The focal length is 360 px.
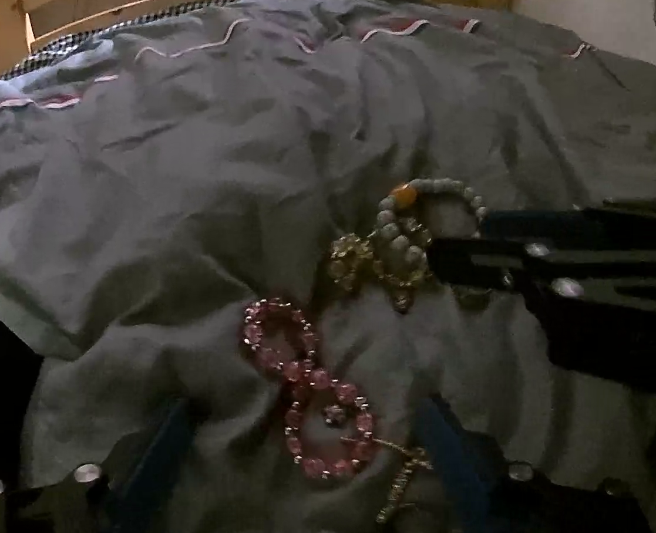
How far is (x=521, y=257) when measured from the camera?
0.101m

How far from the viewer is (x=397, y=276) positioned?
0.550 feet

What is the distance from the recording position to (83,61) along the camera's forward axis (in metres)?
0.293

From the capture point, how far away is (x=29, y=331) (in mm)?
113

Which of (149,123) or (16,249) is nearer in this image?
(16,249)

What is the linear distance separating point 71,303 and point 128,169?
0.079 m

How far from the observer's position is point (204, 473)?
0.293ft

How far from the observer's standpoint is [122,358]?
10.3cm

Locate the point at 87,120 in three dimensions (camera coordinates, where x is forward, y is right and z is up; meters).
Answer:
(0.194, -0.161, 0.107)

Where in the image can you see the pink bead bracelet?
(309,389)

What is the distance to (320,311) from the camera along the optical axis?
147 mm

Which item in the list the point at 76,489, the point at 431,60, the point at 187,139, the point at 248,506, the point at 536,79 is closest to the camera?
the point at 76,489

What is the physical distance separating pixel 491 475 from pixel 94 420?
0.115 meters

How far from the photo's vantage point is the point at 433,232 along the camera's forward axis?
18.4cm

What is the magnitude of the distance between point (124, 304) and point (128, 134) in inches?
4.82

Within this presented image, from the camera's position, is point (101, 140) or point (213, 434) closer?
point (213, 434)

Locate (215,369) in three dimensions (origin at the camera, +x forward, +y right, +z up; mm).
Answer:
(112, -37, -34)

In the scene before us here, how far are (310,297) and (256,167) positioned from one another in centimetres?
6.3
